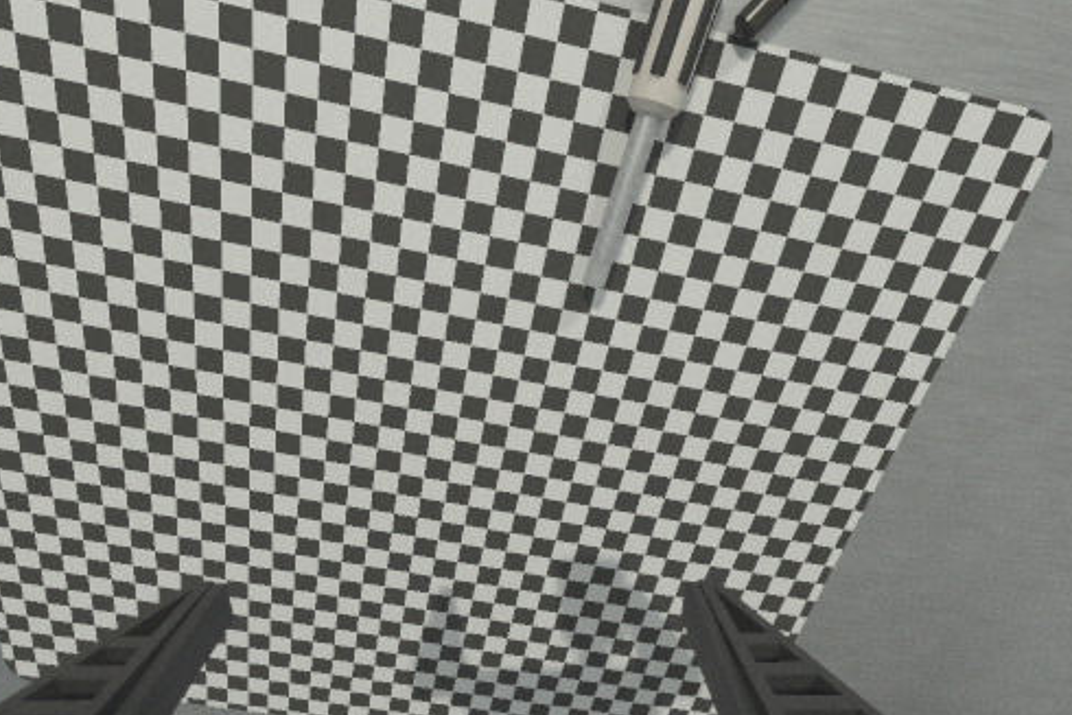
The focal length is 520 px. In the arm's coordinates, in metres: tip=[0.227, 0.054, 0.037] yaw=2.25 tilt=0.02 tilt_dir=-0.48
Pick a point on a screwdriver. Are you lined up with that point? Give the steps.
Screwdriver: at (666, 68)
Where the gripper would land: (497, 357)
Offset right in the image: about 0.054 m
Offset up in the image: about 0.103 m
Image right, in the arm's axes = (cos(yaw), sin(yaw)) = (cos(2.25), sin(2.25)) = (-0.628, 0.778)
Image up, in the arm's axes = (-sin(yaw), cos(yaw)) = (-0.778, -0.628)
Move = offset right * image right + offset up * image up = 0.054 * (-0.628, 0.778) + 0.103 * (-0.778, -0.628) = (-0.114, -0.023) m
Target = tip + move = (0.227, 0.054) + (-0.114, -0.023) = (0.113, 0.031) m
Length of the move = sqrt((-0.114)^2 + (-0.023)^2) = 0.116 m
Lined up (within 0.02 m)? 0.116 >= 0.02, so no
